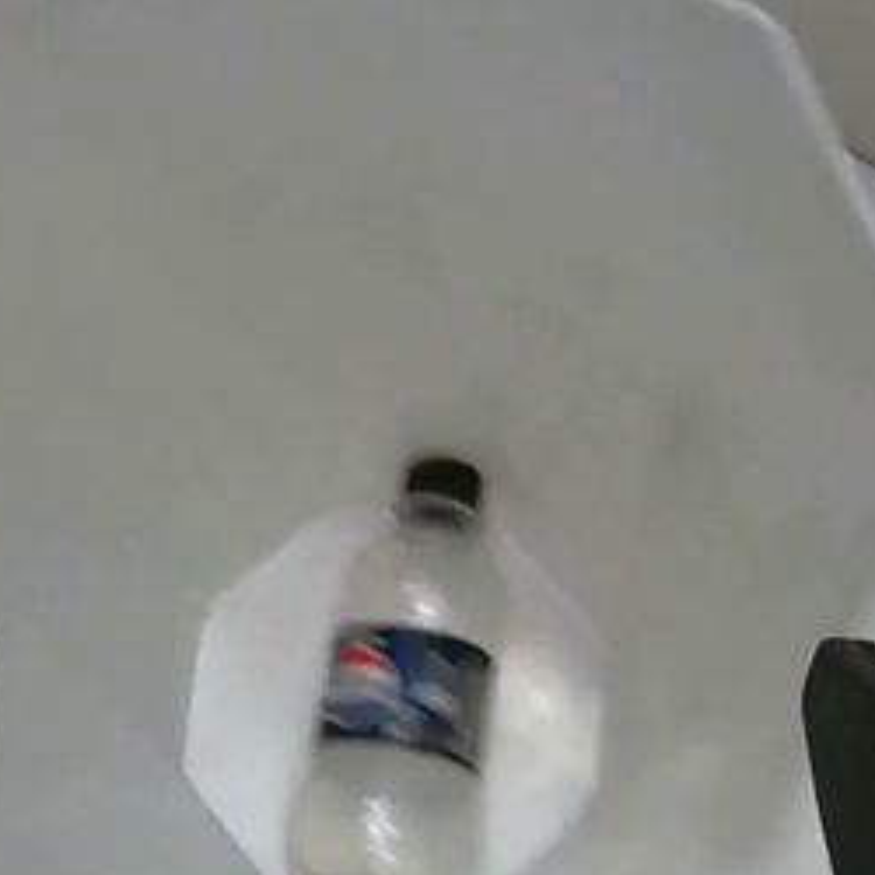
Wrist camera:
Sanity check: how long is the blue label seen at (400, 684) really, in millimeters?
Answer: 55 millimeters
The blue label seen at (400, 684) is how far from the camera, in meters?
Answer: 0.448 meters
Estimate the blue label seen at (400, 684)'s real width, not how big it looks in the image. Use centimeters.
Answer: 3.8 centimeters
